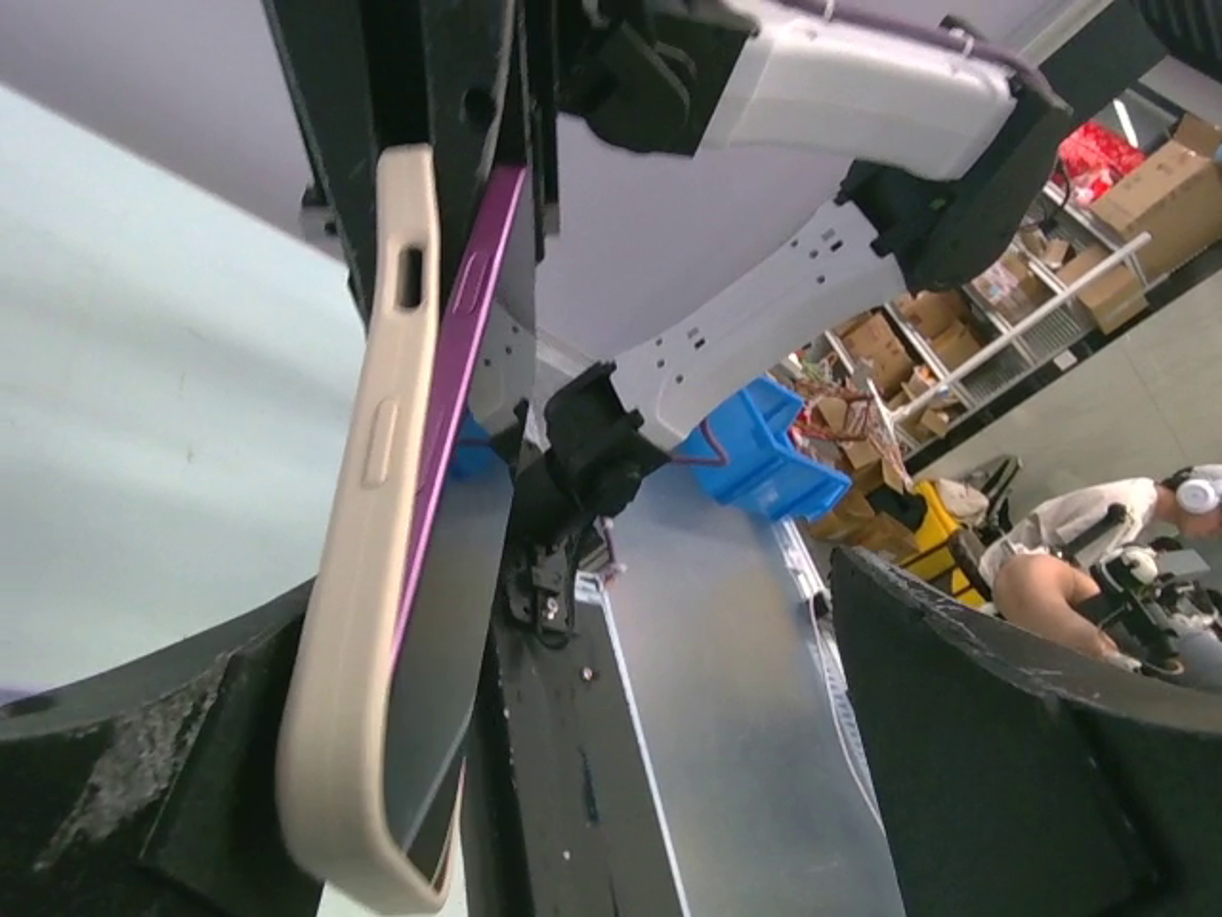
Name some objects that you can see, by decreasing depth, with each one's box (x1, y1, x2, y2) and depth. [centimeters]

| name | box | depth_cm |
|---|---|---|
| cardboard box | [920, 409, 953, 437] | 422.8 |
| cardboard box | [932, 321, 981, 371] | 416.4 |
| metal shelving rack | [884, 183, 1163, 457] | 393.8 |
| cardboard box | [1058, 245, 1148, 334] | 378.6 |
| yellow plastic crate | [901, 481, 985, 608] | 353.0 |
| cardboard box | [1090, 139, 1222, 281] | 350.6 |

